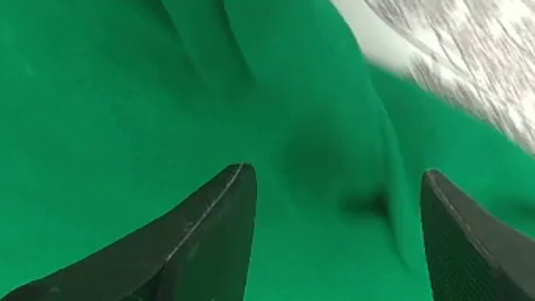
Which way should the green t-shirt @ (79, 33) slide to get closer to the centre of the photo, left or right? right
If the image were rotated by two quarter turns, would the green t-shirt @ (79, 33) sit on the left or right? right
